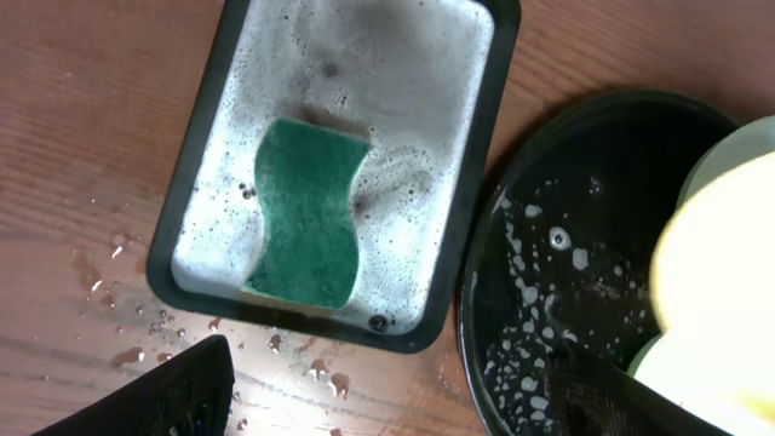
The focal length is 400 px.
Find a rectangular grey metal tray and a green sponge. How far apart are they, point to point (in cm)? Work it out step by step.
Rectangular grey metal tray: at (383, 70), depth: about 28.5 cm
Green sponge: at (310, 156), depth: about 26.3 cm
Gap across the image: about 8.2 cm
Depth gap = 28.5 - 26.3 = 2.2 cm
Distance = sqrt(gap across the image^2 + depth gap^2) = sqrt(8.2^2 + 2.2^2) = 8.5 cm
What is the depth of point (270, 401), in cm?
27.8
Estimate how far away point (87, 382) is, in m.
0.250
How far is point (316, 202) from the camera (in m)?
0.260
